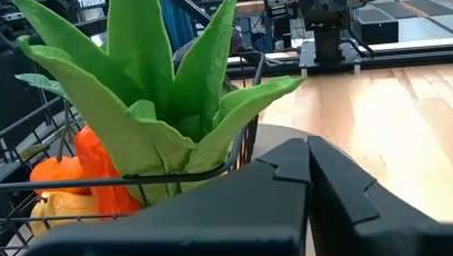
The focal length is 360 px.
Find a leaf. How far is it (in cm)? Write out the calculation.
Location: (137, 36)
Opposite edges: (109, 14), (159, 1)
Apparent span = sqrt((159 - 109)**2 + (14 - 1)**2) = 52 px
Actual span ~ 2.3 cm
Depth = focal length * actual span / apparent span = 360 * 2.3 / 52 = 15.9 cm
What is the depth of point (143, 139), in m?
0.16
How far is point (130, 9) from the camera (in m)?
0.16
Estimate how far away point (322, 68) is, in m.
0.74
